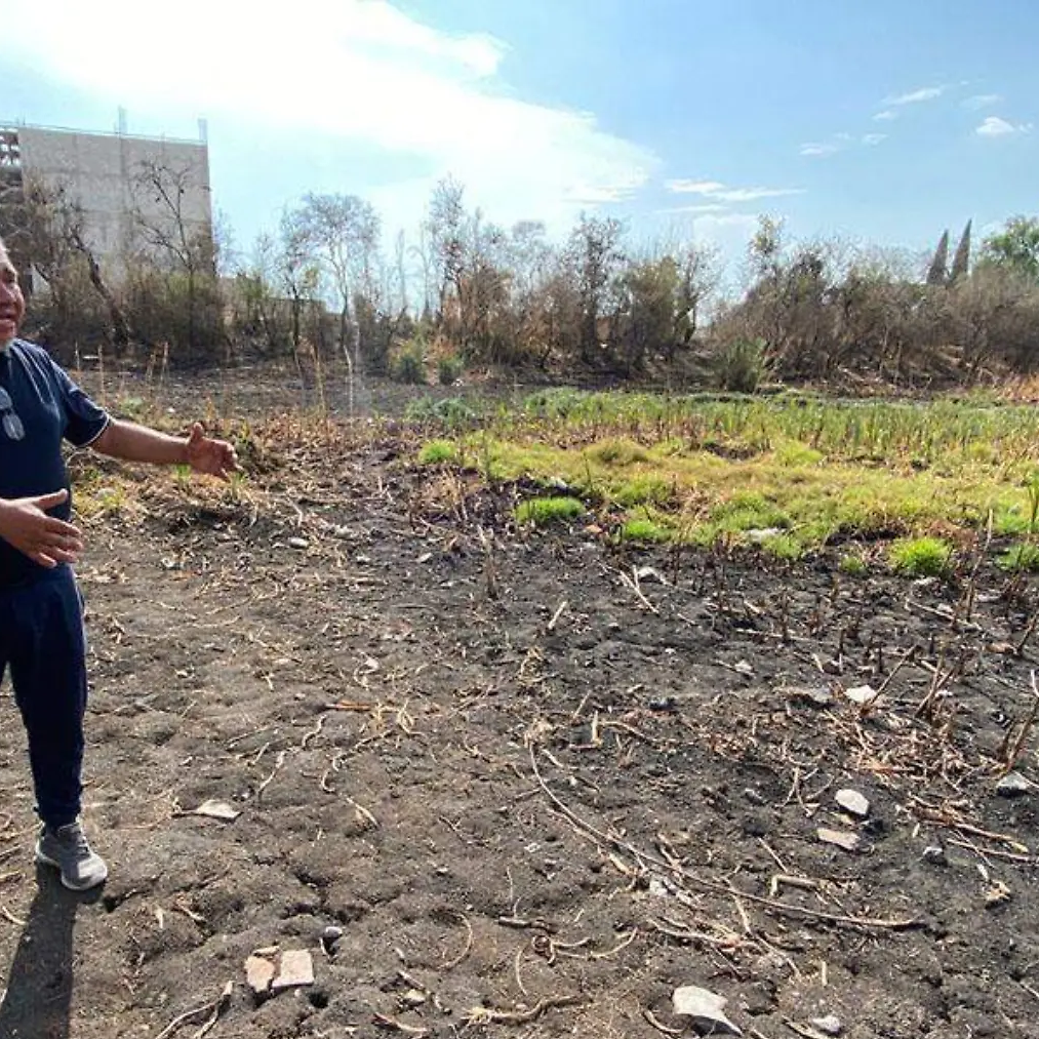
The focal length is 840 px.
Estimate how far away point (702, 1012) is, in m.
1.978
